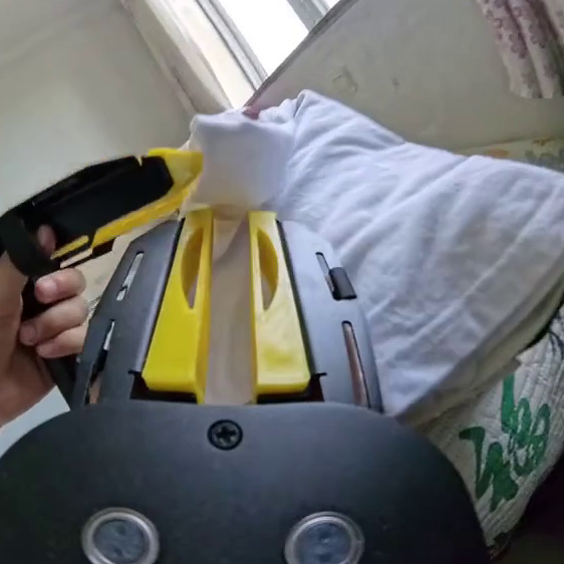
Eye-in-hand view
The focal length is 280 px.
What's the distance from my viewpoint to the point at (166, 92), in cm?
232.6 cm
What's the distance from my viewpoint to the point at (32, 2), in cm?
102.0 cm
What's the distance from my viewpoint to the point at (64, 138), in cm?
200.2 cm
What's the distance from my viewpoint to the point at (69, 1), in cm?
133.6 cm
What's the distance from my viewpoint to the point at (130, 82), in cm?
213.2 cm
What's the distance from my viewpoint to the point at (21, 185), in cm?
191.4 cm
